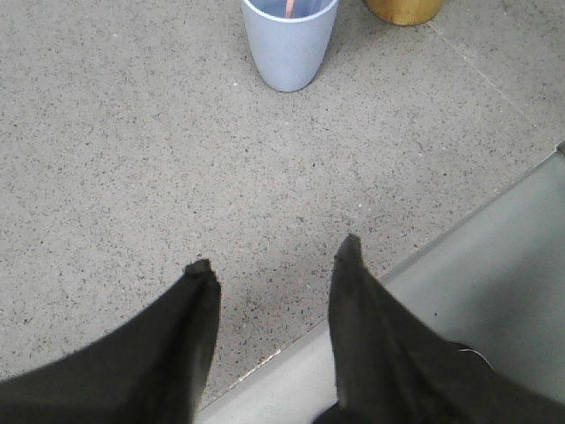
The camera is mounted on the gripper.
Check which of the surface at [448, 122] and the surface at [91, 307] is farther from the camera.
The surface at [448, 122]

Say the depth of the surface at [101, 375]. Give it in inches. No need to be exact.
3 inches

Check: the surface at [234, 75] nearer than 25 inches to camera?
Yes

